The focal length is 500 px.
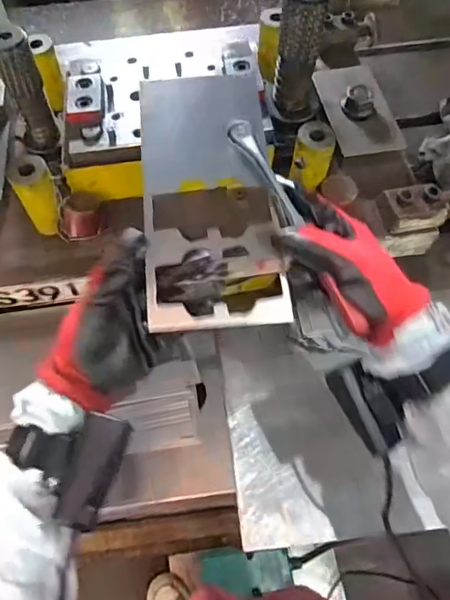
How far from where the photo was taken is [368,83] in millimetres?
614

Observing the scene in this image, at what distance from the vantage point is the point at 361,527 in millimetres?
616

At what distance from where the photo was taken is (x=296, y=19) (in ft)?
1.512

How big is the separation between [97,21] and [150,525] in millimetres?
1288

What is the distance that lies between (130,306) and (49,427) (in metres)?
0.110

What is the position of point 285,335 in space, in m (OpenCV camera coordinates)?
(0.073, 0.039, 0.634)

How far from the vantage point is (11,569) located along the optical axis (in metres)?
0.338

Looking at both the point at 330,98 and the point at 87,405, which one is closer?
the point at 87,405

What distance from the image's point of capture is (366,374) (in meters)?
0.407

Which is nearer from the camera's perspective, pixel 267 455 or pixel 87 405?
pixel 87 405

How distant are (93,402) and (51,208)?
225mm

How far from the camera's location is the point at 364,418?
1.342 ft

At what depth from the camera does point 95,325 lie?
1.247 feet

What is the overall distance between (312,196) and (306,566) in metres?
1.146

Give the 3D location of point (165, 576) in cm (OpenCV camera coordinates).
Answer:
(-14.4, 62.5, 126.9)

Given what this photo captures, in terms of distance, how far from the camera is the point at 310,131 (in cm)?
50.2

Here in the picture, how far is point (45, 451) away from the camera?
0.360 m

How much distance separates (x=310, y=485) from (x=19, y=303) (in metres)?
0.382

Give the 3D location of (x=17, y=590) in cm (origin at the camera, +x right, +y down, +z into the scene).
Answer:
(-13.1, 17.8, 33.8)

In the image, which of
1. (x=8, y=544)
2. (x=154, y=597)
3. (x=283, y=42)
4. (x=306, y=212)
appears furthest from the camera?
(x=154, y=597)

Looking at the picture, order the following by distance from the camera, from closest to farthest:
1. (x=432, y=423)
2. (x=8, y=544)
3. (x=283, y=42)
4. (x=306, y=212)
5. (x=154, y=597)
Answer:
(x=8, y=544) → (x=432, y=423) → (x=306, y=212) → (x=283, y=42) → (x=154, y=597)

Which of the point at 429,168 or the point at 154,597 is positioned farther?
the point at 154,597

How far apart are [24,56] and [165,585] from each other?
1177mm
